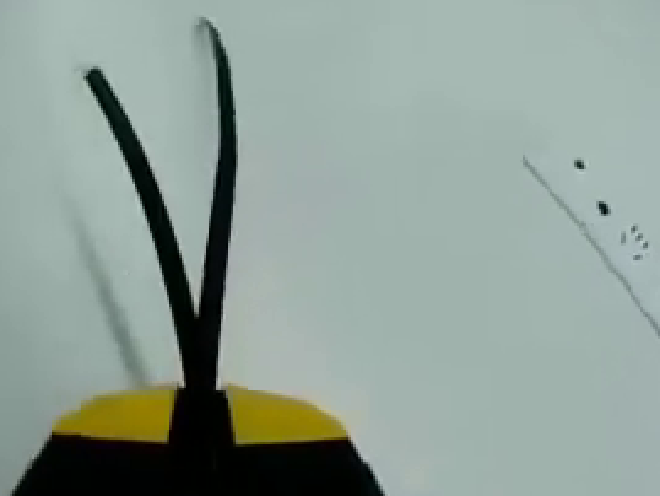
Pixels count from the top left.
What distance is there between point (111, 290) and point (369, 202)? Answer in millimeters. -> 130 mm
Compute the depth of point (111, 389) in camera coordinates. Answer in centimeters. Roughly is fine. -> 19 cm
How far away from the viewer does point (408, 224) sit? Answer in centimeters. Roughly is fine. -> 26 cm
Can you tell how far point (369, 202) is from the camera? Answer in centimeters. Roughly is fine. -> 26 cm
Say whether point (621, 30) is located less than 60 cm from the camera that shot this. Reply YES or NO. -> YES
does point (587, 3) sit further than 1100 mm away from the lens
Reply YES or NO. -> NO
